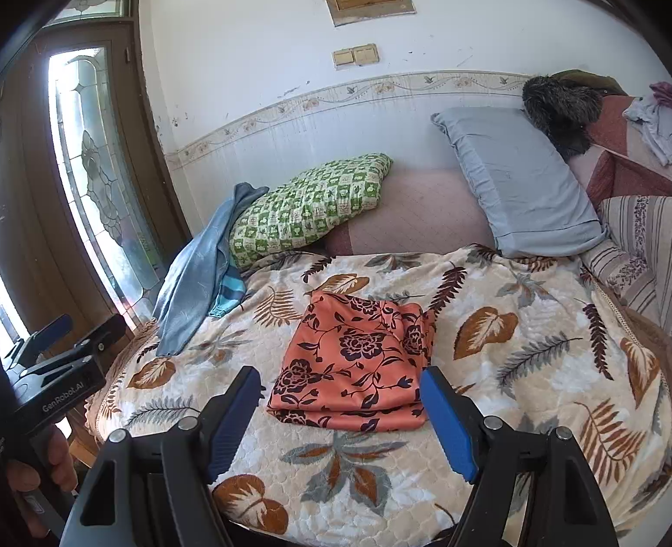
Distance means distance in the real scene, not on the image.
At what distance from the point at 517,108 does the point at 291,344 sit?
43.24 inches

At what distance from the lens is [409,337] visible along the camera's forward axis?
44.0cm

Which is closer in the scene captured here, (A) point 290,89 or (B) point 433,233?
(B) point 433,233

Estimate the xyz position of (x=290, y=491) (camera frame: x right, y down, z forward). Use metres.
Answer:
(-0.062, 0.286, 0.262)

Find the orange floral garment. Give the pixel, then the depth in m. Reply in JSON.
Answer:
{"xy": [360, 364], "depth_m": 0.395}

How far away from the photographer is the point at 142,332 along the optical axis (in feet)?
2.249

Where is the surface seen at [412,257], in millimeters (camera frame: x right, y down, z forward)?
(207, -45, 709)

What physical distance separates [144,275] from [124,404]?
2.635ft

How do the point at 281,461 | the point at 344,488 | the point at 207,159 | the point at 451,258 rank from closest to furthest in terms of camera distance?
1. the point at 344,488
2. the point at 281,461
3. the point at 451,258
4. the point at 207,159

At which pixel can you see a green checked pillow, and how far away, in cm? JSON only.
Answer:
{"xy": [308, 202], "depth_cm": 76.5}

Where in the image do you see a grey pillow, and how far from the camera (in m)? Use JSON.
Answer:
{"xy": [519, 182], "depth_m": 0.562}

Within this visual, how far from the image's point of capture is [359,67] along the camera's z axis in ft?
2.616

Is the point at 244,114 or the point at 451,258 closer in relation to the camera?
the point at 451,258

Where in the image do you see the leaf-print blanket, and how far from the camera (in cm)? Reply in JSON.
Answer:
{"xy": [527, 382], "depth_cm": 32.0}

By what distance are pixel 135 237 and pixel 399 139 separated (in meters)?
1.226

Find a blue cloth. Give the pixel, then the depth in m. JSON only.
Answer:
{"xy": [194, 268], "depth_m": 0.752}

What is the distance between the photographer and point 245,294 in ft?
2.411

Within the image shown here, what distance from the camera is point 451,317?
1.655 ft

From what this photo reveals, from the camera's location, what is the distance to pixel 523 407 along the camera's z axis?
27.2cm

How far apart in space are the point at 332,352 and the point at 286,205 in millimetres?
523

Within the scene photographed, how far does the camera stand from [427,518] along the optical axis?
0.199 metres

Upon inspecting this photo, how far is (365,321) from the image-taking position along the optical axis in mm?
496
